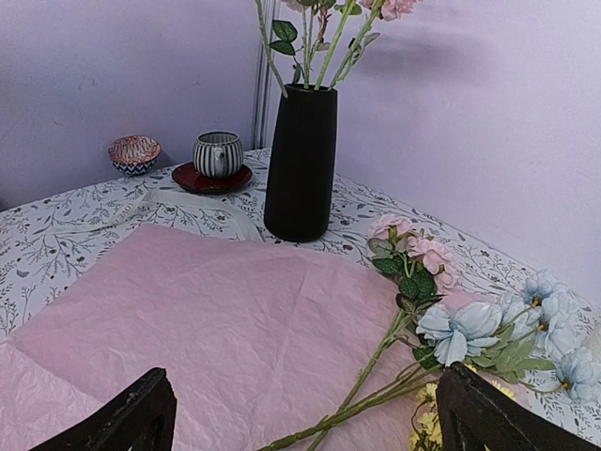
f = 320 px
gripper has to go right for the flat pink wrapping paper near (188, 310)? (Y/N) N
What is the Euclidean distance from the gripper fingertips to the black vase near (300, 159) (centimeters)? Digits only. 33.6
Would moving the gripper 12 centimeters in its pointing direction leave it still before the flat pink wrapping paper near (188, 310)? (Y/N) Y
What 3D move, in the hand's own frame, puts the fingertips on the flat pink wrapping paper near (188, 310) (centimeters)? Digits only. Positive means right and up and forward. -12.1, -13.0, 18.5
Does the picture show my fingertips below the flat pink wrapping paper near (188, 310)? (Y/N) Y
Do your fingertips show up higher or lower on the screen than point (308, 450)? higher
